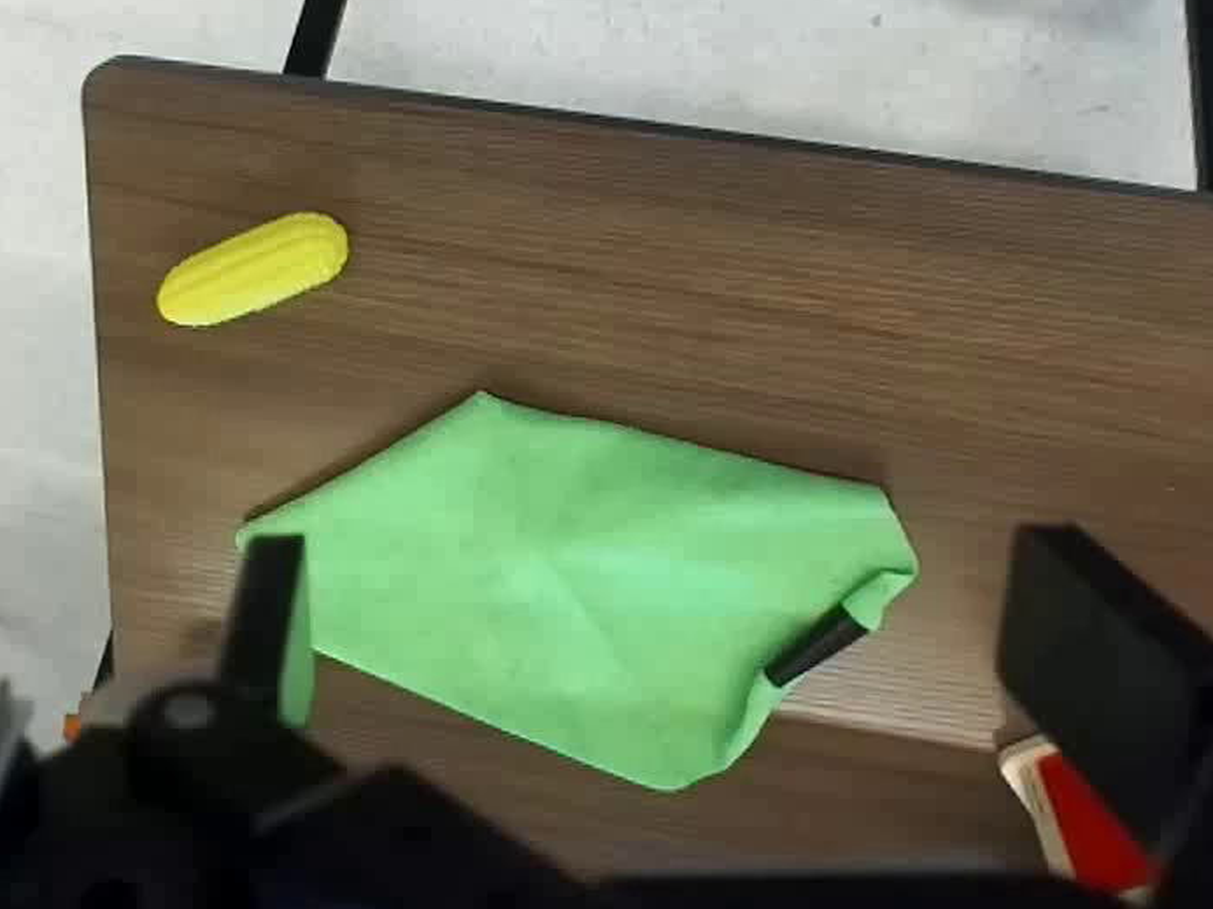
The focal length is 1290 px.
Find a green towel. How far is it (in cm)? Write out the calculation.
Location: (574, 568)
Edge pixels: (260, 517), (790, 643)
Span in the image = sqrt((790 - 260)^2 + (643 - 517)^2) = 545 px
Physical span ≈ 26.5 cm
Distance from the camera = focal length * physical span / span in the image = 1290 * 26.5 / 545 = 62.7 cm
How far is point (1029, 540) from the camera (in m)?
0.156
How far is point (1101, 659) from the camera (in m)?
0.138
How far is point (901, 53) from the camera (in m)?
1.111
